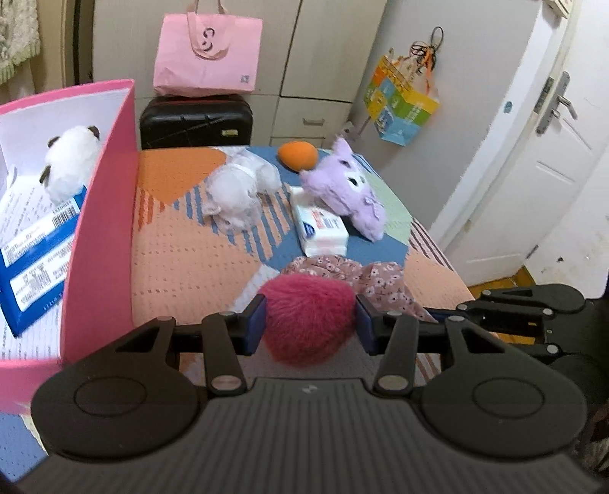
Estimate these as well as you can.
Prompt: I need to know: is the white plush seen at column 70, row 163 over 400 mm from the camera? Write 1 for yes and 0 for no.
Response: 0

Prompt: How far away does the purple plush seen at column 343, row 186 sit from the point where this was shot?
Response: Around 260 mm.

Prompt: From where the camera is, is the white door seen at column 533, row 152 the more distant one compared to the fuzzy magenta plush seen at column 308, row 317? Write 1 for yes and 0 for no.
Response: 1

Prompt: Give the depth of the tissue pack seen at column 322, row 228 relative to the camera.
Response: Around 260 mm.

Prompt: What depth does the camera see the white fluffy toy seen at column 238, row 190 at?
Response: Around 241 mm.

Prompt: Are the camera and the pink box seen at column 103, row 213 more than 54 mm apart? Write 1 for yes and 0 for no.
Response: 1

Prompt: Depth of the point at column 188, row 188 from the viewer?
Response: Around 291 mm.

